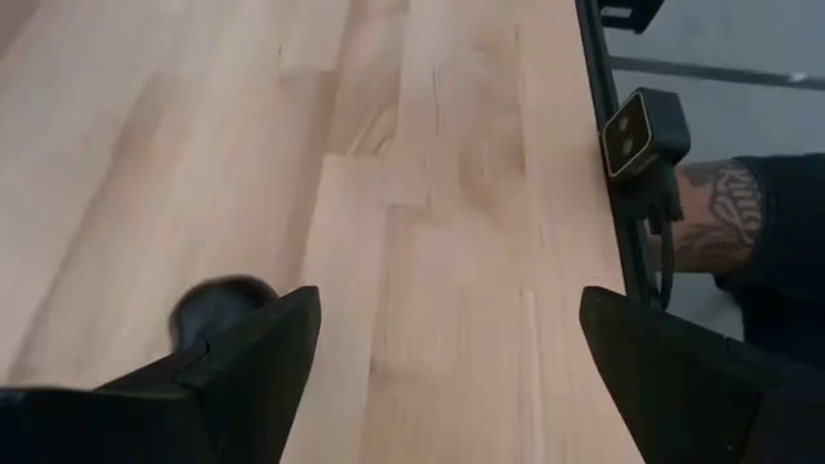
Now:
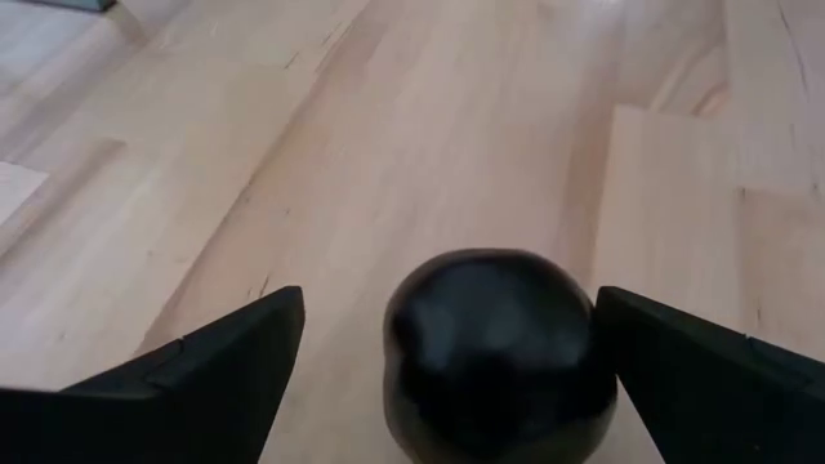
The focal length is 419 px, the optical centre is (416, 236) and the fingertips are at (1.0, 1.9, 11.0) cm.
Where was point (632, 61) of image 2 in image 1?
[339, 119]
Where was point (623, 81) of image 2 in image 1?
[331, 135]
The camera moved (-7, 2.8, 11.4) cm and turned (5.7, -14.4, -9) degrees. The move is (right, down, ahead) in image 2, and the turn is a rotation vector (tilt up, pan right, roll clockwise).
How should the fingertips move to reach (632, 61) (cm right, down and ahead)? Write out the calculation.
In image 1: (339, 119)
Lens distortion: small
With the camera's turn undone = (339, 119) rotated by (-5.7, 14.4, 9) degrees = (461, 162)
Parallax in x = 461 - 632 = -171 px
Pixels from centre = 461 - 416 = 45 px
Depth = (focal length * move right - pixels from centre * move ahead) / parallax = (419 * (-7) - 45 * 11.4) / (-171) = (-2933 - 513) / (-171) = -3446 / (-171) = 20.2 cm
Right of the camera ~ 10.6 cm
Down from the camera ~ -8.5 cm
From the fingertips = (right, down, depth) - fingertips = (10.6, -8.5, 20.2) - (1.0, 1.9, 11.0) = (9.6, -10.4, 9.2) cm
Would the fingertips close on that exact spot? no
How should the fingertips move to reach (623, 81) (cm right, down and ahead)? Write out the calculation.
In image 1: (331, 135)
Lens distortion: small
With the camera's turn undone = (331, 135) rotated by (-5.7, 14.4, 9) degrees = (451, 176)
Parallax in x = 451 - 623 = -172 px
Pixels from centre = 451 - 416 = 35 px
Depth = (focal length * move right - pixels from centre * move ahead) / parallax = (419 * (-7) - 35 * 11.4) / (-172) = (-2933 - 399) / (-172) = -3332 / (-172) = 19.4 cm
Right of the camera = (x - centre x) * depth / focal length = (623 - 416) * 19.4 / 419 = 9.6 cm
Down from the camera = (y - centre y) * depth / focal length = (81 - 236) * 19.4 / 419 = -7.2 cm
From the fingertips = (right, down, depth) - fingertips = (9.6, -7.2, 19.4) - (1.0, 1.9, 11.0) = (8.6, -9.1, 8.4) cm
Would the fingertips close on that exact spot? no
